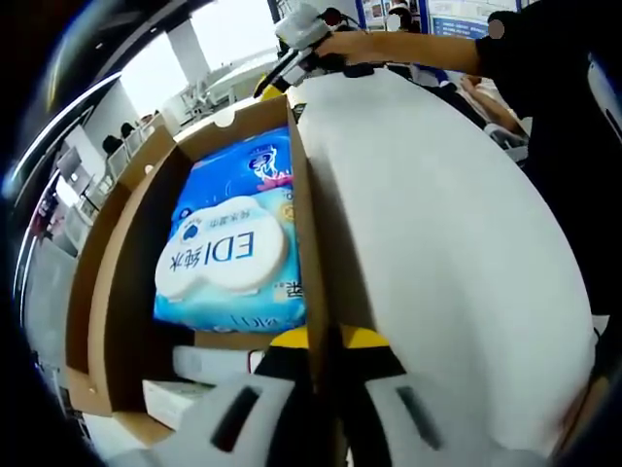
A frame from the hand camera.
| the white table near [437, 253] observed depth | 15.4 centimeters. |
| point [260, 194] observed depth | 14.7 centimeters. |
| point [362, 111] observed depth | 30.9 centimeters. |
